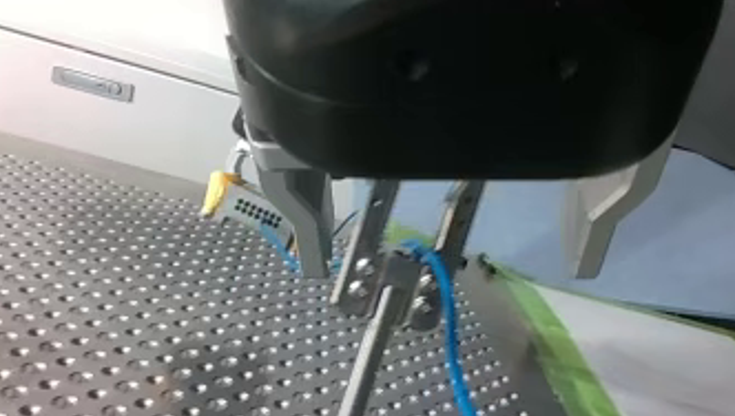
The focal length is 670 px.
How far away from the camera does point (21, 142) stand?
60.8cm

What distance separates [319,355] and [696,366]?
0.377 m

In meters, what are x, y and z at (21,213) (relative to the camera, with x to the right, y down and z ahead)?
(-0.230, 0.004, 0.462)

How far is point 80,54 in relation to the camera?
1.045m

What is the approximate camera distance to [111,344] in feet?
1.110

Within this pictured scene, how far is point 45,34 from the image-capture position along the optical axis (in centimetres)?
104.3

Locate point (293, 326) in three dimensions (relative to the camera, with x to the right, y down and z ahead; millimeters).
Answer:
(-45, 73, 412)

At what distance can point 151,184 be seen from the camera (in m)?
0.602

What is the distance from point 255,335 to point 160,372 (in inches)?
2.82

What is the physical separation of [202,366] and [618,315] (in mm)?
447

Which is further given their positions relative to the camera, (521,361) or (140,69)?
(140,69)

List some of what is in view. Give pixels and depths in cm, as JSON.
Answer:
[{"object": "forked clip", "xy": [392, 275], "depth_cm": 19.0}, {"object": "slim metal post", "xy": [357, 397], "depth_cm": 20.2}]

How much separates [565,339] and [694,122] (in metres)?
0.772

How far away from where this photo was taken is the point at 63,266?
0.403 m

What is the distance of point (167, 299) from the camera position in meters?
0.400

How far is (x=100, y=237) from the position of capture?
459 mm

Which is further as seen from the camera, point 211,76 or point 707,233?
point 211,76

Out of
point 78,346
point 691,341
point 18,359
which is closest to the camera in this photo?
point 18,359
